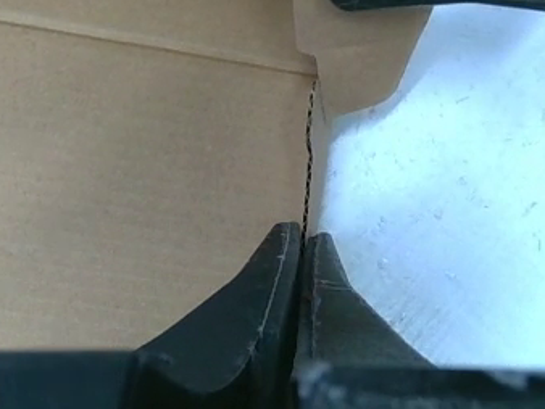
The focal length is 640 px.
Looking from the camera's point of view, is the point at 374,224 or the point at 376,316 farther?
the point at 374,224

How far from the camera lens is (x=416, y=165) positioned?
0.564ft

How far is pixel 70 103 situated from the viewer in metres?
0.165

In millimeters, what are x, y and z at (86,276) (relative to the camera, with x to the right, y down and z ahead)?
(-44, 17, 157)

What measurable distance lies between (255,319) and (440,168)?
0.098 meters

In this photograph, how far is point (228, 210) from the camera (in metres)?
0.162

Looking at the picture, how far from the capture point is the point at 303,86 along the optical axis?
0.169 m

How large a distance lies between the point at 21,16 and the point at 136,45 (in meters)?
0.030

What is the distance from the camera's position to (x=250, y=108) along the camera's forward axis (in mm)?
167

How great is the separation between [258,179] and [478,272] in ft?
0.211

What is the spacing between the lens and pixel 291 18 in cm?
17.2

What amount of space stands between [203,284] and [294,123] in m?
0.047

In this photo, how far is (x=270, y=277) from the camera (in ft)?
0.361

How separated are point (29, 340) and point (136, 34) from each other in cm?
8.1

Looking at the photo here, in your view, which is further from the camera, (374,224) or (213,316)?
(374,224)

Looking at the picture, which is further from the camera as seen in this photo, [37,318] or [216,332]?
[37,318]

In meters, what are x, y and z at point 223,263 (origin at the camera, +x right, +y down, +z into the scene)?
(-0.012, 0.014, 0.160)

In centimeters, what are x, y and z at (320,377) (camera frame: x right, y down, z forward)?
(0.3, 0.9, 3.3)

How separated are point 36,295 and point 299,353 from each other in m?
0.094

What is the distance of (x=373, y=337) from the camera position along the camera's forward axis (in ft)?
0.277

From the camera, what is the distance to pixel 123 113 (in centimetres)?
16.5
